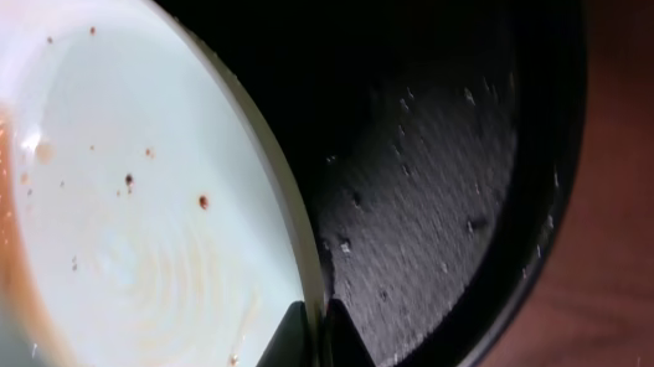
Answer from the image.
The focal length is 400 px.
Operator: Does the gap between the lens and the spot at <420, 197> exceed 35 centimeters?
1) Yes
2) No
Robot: 2
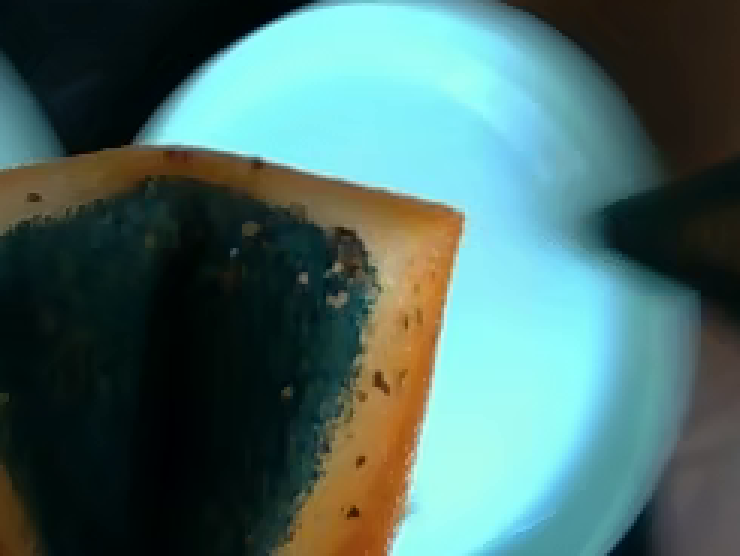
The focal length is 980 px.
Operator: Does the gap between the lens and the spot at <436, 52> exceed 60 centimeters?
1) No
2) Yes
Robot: 1
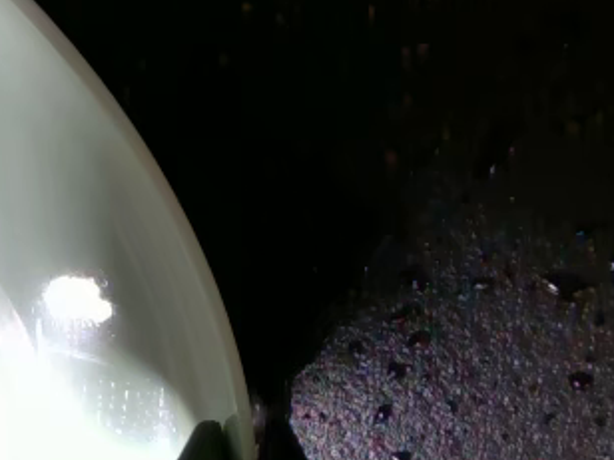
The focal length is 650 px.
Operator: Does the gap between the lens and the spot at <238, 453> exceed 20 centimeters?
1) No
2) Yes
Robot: 1
